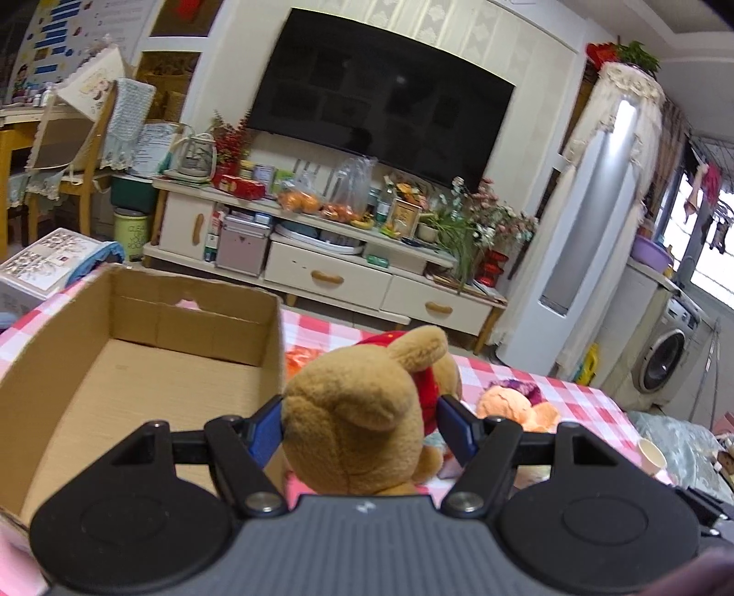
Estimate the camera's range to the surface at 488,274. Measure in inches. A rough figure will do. Around 69 inches.
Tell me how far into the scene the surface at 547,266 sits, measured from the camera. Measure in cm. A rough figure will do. About 147 centimeters.
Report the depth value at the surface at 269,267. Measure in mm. The surface at 269,267 sits about 1428 millimeters away.
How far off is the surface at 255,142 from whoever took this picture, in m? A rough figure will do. I'd say 1.46 meters.
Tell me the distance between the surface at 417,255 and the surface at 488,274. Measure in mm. Best guess: 516 millimeters.
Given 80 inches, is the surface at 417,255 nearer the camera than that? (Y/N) Y
